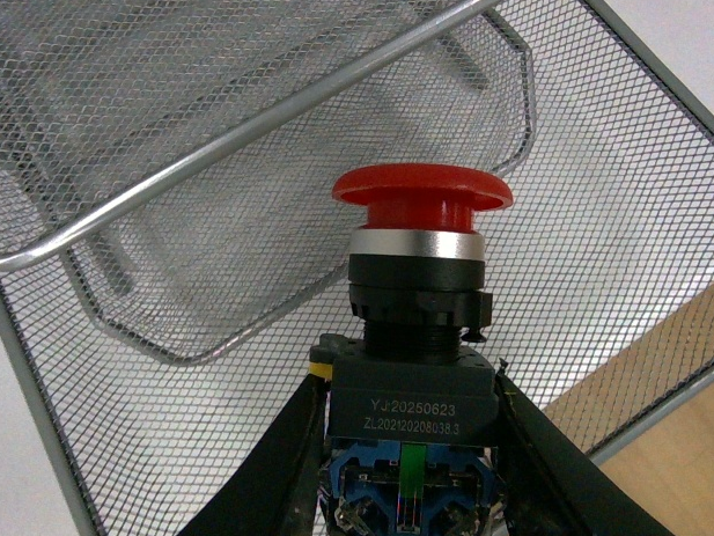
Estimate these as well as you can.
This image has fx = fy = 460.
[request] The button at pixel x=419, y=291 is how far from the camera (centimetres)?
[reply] about 8.6 cm
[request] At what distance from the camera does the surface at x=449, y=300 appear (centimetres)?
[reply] about 8.6 cm
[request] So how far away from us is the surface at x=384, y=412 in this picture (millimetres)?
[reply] about 84 mm
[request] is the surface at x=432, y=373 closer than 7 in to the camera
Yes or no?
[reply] yes
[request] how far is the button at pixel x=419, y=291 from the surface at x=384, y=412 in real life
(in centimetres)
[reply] about 2.3 cm
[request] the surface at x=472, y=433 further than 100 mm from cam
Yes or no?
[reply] no
